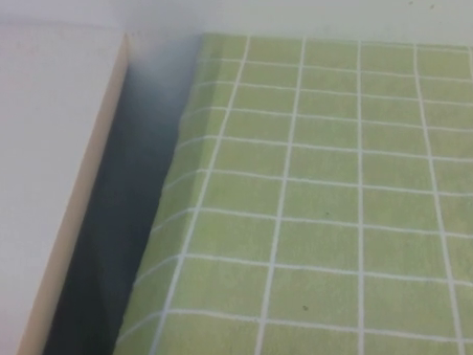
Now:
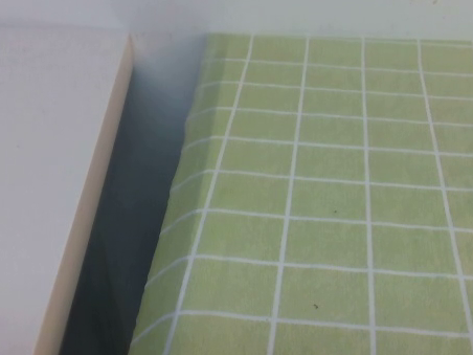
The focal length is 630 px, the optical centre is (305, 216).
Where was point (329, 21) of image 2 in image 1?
[326, 23]
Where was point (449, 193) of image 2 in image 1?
[441, 197]
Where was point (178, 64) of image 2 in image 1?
[174, 63]
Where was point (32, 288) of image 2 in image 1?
[21, 284]
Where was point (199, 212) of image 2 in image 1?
[191, 211]
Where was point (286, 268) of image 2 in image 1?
[276, 269]
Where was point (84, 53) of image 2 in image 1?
[79, 50]
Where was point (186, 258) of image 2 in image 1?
[177, 256]
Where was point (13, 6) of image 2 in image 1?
[9, 1]
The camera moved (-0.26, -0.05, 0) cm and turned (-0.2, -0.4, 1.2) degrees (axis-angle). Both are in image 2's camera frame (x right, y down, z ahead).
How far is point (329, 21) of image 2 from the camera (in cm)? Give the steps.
Match in image 1: (326, 23)
Lens distortion: small
With the camera's turn undone = (326, 23) rotated by (0.2, 0.4, -1.2) degrees = (326, 20)
Shift in x = 326 - 329 = -3 px, too small to triangulate
Estimated depth: about 57.5 cm
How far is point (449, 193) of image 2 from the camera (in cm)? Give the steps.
Match in image 1: (441, 197)
Lens distortion: small
With the camera's turn undone = (441, 197) rotated by (0.2, 0.4, -1.2) degrees = (445, 192)
Shift in x = 445 - 449 = -4 px, too small to triangulate
Estimated depth: about 40.4 cm
